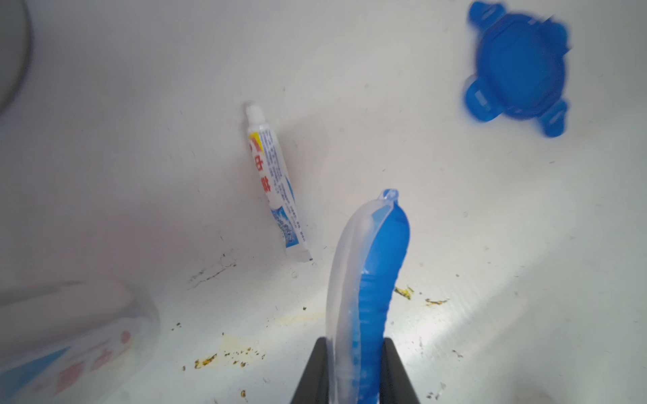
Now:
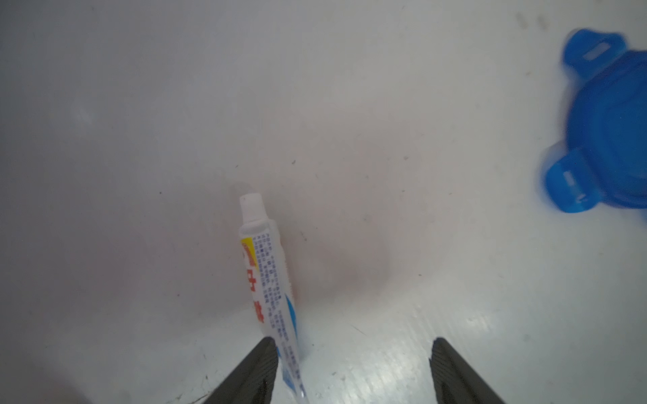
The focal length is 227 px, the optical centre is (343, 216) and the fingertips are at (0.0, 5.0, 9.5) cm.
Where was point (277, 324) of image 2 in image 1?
[280, 191]
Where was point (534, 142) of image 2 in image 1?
[454, 76]
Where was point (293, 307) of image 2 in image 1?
[291, 186]
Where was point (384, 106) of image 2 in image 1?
[346, 50]
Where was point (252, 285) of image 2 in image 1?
[260, 166]
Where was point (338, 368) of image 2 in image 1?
[328, 243]
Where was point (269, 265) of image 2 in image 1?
[272, 152]
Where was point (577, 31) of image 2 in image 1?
[474, 2]
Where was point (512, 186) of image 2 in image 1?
[442, 104]
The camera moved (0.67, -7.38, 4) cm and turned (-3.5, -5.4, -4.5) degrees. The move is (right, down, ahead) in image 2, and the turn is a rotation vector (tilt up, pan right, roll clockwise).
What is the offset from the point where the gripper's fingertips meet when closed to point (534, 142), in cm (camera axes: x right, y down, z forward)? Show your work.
Match in image 1: (454, 76)
Lens distortion: small, but non-square pixels can throw off triangulation
Depth by eye ≈ 13.6 cm
Right of the camera ≈ 11.4 cm
Down from the camera ≈ -4.2 cm
From the fingertips = (right, down, depth) − fingertips = (11.4, -4.2, 13.6) − (0.0, 5.0, 9.5) = (11.4, -9.2, 4.1) cm
Between the fingers? no
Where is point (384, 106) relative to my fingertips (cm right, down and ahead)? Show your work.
Match in image 1: (346, 50)
Lens distortion: small, but non-square pixels can throw off triangulation
Depth by eye ≈ 13.0 cm
Right of the camera ≈ 2.4 cm
Down from the camera ≈ -5.9 cm
From the fingertips = (right, down, depth) − fingertips = (2.4, -5.9, 13.0) − (0.0, 5.0, 9.5) = (2.4, -10.9, 3.5) cm
Between the fingers? no
